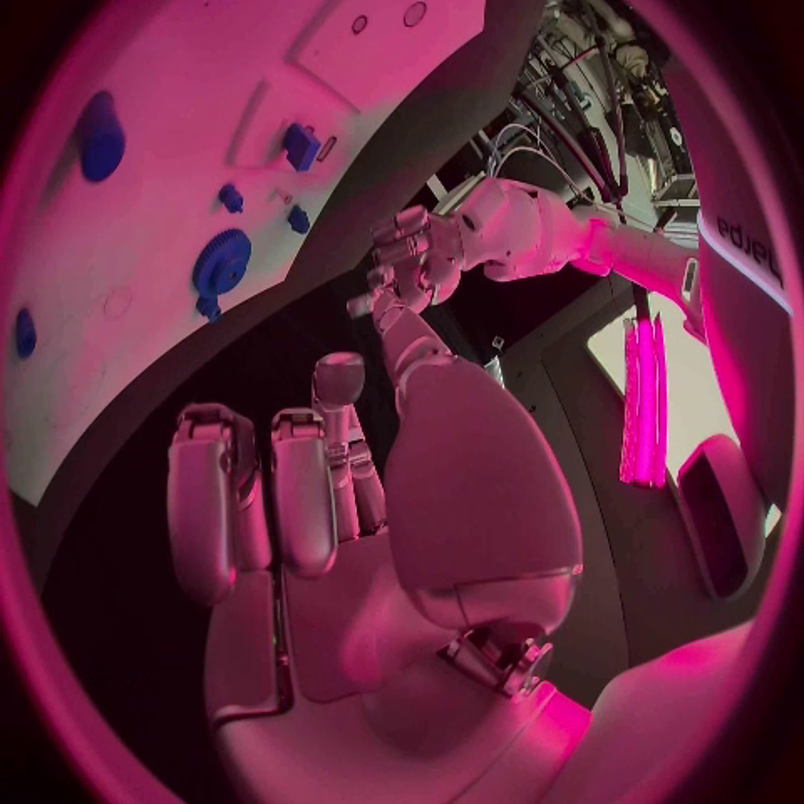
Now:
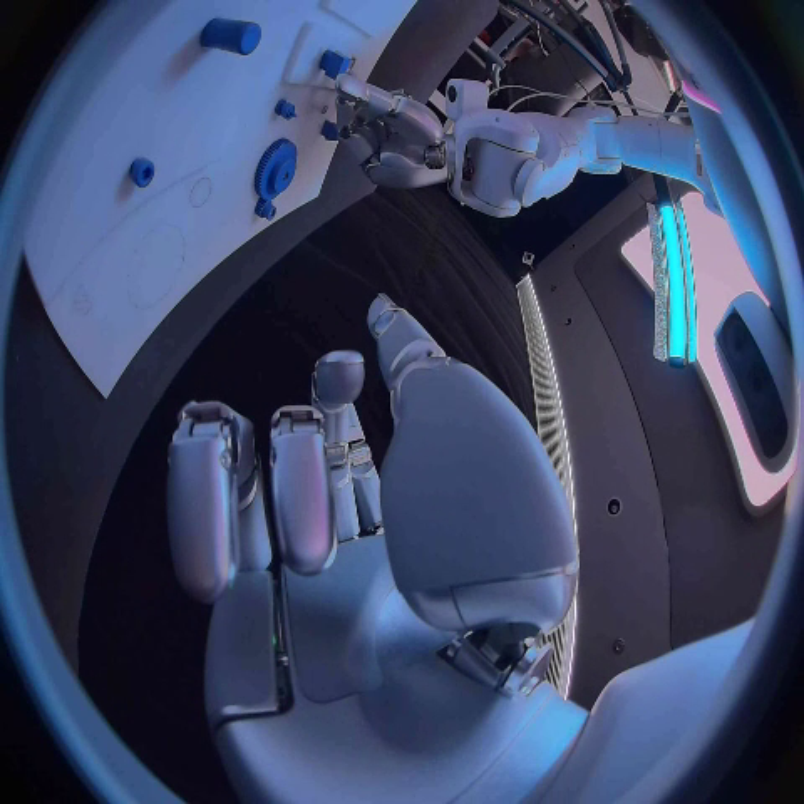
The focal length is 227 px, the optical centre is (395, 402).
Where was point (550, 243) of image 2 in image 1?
[520, 331]
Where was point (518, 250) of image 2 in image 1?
[490, 334]
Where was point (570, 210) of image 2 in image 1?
[542, 300]
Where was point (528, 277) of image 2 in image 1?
[496, 360]
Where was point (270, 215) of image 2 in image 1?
[214, 313]
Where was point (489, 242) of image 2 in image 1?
[463, 322]
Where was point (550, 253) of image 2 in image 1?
[519, 340]
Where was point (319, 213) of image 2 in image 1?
[285, 292]
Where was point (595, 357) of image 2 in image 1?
[557, 447]
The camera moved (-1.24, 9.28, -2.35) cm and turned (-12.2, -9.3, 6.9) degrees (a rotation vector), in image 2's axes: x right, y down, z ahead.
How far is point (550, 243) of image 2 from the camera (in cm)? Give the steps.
In image 1: (520, 331)
Lens distortion: too large to triangulate
Depth by eye ≈ 247.4 cm
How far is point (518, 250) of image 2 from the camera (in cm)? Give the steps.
In image 1: (490, 334)
Lens distortion: too large to triangulate
Depth by eye ≈ 270.3 cm
